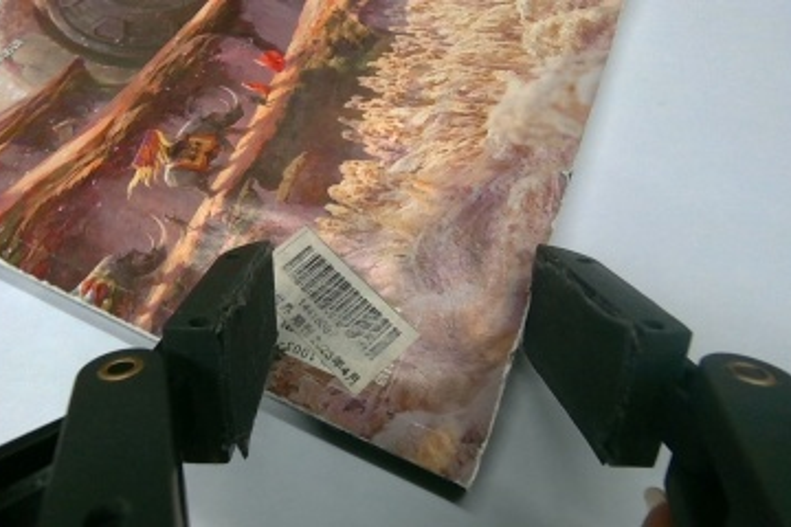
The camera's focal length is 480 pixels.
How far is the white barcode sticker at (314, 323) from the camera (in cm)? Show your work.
Real size ≈ 2.2 cm
Edge pixels: (287, 351), (360, 279)
Size in the image = √((360 − 287)² + (351 − 279)²) = 103 px
Depth = focal length × real size / size in the image = 480 × 2.2 / 103 = 10.3 cm
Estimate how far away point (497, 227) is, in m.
0.109
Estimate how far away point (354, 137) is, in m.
0.130
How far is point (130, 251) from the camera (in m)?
0.113
